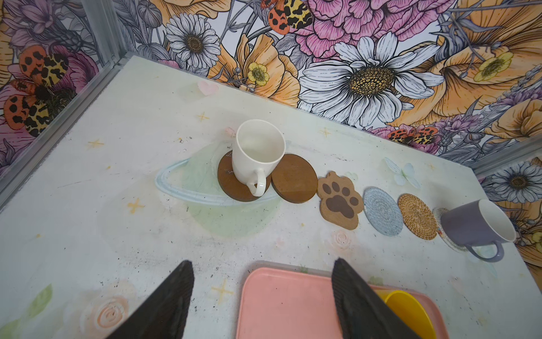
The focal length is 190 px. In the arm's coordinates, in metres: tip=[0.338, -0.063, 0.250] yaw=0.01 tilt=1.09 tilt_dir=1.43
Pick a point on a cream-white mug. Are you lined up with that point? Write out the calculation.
Cream-white mug: pixel (260, 144)
Where the gripper would land if lowered vertically: (217, 293)
Error right in the image ≈ 0.044 m
Error up in the image ≈ 0.215 m
Image right, in the arm's axes = (cos(yaw), sin(yaw)) = (cos(0.01), sin(0.01)) = (1.000, 0.010)
Image up, in the arm's axes = (-sin(yaw), cos(yaw)) = (-0.010, 1.000)
Move = error right · image right + error up · image up = 0.044 · (1.000, 0.010) + 0.215 · (-0.010, 1.000) = (0.042, 0.215) m
Goal = tip + move = (0.338, -0.063) + (0.042, 0.215) = (0.380, 0.152) m
Length of the move = √(0.042² + 0.215²) = 0.219 m
Lined up (within 0.02 m)? 0.219 ≥ 0.02, so no
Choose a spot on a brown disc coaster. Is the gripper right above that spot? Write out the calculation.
Brown disc coaster: pixel (294, 181)
Where the gripper would land if lowered vertically: (217, 293)
Error right in the image ≈ 0.137 m
Error up in the image ≈ 0.189 m
Image right, in the arm's axes = (cos(yaw), sin(yaw)) = (cos(0.01), sin(0.01)) = (1.000, 0.010)
Image up, in the arm's axes = (-sin(yaw), cos(yaw)) = (-0.010, 1.000)
Move = error right · image right + error up · image up = 0.137 · (1.000, 0.010) + 0.189 · (-0.010, 1.000) = (0.135, 0.190) m
Goal = tip + move = (0.338, -0.063) + (0.135, 0.190) = (0.473, 0.127) m
Length of the move = √(0.135² + 0.190²) = 0.233 m
Lined up (within 0.02 m)? 0.233 ≥ 0.02, so no
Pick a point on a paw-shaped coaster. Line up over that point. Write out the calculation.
Paw-shaped coaster: pixel (341, 205)
Where the gripper would land if lowered vertically: (217, 293)
Error right in the image ≈ 0.249 m
Error up in the image ≈ 0.153 m
Image right, in the arm's axes = (cos(yaw), sin(yaw)) = (cos(0.01), sin(0.01)) = (1.000, 0.010)
Image up, in the arm's axes = (-sin(yaw), cos(yaw)) = (-0.010, 1.000)
Move = error right · image right + error up · image up = 0.249 · (1.000, 0.010) + 0.153 · (-0.010, 1.000) = (0.247, 0.155) m
Goal = tip + move = (0.338, -0.063) + (0.247, 0.155) = (0.585, 0.092) m
Length of the move = √(0.247² + 0.155²) = 0.292 m
Lined up already (within 0.02 m)? 0.292 ≥ 0.02, so no
